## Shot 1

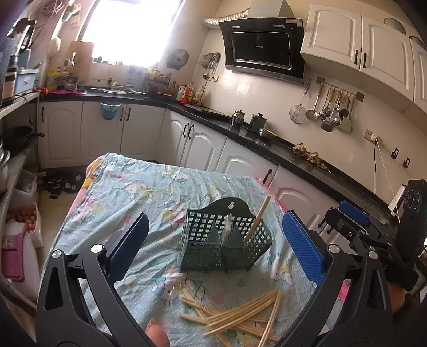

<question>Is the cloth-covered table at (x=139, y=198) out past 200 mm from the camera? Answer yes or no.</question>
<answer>Yes</answer>
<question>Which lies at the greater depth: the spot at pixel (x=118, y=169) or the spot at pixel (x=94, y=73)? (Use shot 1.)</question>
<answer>spot at pixel (x=94, y=73)</answer>
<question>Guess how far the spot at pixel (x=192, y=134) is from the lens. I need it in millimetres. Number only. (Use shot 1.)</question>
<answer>1271</answer>
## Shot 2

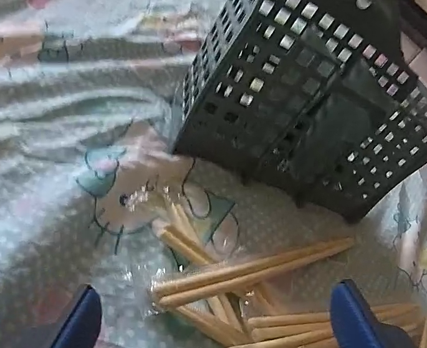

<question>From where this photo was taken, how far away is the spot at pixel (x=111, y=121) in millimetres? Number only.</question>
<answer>233</answer>
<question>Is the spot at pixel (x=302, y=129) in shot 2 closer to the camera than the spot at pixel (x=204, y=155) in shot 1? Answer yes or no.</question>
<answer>Yes</answer>
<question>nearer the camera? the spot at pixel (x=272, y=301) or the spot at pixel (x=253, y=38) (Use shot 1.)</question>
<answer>spot at pixel (x=272, y=301)</answer>
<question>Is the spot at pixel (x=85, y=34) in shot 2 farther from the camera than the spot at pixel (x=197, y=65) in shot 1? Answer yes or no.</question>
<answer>No</answer>
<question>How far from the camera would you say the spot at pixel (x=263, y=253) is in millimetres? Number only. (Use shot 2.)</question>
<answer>224</answer>
